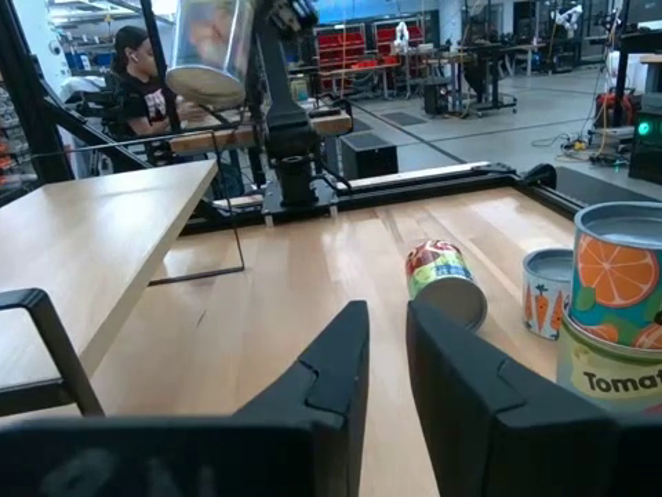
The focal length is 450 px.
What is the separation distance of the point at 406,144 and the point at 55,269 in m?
3.732

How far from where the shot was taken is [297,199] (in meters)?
0.756

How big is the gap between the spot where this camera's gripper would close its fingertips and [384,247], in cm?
49.0

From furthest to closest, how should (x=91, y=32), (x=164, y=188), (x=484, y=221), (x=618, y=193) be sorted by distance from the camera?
(x=91, y=32), (x=618, y=193), (x=484, y=221), (x=164, y=188)

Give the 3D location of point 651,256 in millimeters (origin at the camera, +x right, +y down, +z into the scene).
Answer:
(136, 3, 183)

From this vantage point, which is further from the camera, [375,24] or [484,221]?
[375,24]

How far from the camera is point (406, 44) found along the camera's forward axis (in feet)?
14.677

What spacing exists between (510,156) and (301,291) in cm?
302.2

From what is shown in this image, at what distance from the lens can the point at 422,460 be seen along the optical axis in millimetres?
276

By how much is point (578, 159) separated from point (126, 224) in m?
3.389

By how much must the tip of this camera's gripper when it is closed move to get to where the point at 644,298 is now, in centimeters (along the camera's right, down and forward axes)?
(12.3, 0.4, 8.3)

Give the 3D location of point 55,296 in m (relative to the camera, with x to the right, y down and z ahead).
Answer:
(-0.138, 0.024, 0.231)

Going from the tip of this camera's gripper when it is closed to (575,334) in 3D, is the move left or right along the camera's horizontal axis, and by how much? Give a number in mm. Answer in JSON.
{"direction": "right", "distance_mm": 110}

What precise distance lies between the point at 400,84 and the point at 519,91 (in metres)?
1.367

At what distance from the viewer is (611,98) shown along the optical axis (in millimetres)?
3037

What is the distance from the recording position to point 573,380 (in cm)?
23.5

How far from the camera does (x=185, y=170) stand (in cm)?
49.9

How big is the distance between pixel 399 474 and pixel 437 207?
502 millimetres

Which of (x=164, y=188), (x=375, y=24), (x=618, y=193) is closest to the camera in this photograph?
(x=164, y=188)

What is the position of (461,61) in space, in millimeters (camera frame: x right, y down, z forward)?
(1342, -1919, 4553)

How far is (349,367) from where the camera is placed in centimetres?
7.1

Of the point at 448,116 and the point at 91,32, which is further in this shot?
the point at 448,116

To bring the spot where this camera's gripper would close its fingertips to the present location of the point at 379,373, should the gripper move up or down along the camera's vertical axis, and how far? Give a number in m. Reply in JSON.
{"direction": "down", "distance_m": 0.081}

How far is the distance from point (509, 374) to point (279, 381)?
35mm

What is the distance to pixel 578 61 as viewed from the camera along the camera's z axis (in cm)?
468.7

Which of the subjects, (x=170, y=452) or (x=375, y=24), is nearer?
(x=170, y=452)

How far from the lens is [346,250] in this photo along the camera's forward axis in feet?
1.975
